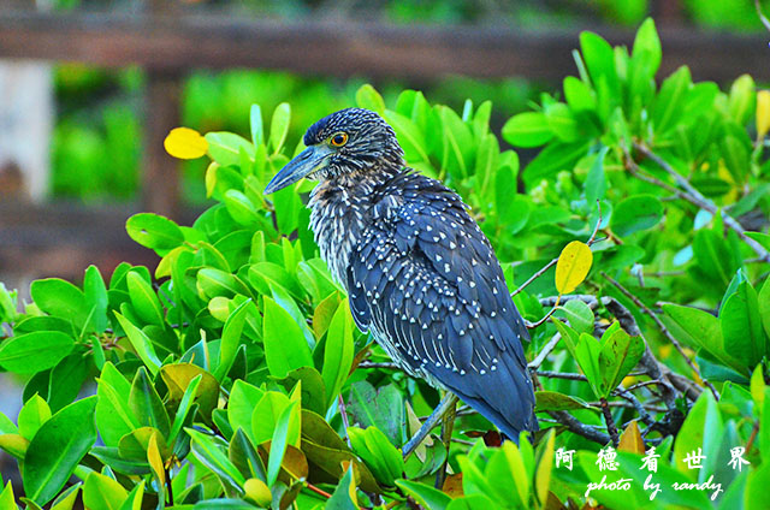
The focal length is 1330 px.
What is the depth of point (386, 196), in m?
1.576
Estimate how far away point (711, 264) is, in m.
1.596
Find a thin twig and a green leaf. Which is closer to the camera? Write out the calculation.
Thin twig: at (662, 328), depth ~ 153.0 cm
Green leaf: at (338, 353), depth ~ 128.6 cm
Comparison: 128.6 < 153.0
Closer to the camera: green leaf
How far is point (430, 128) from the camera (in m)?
1.721
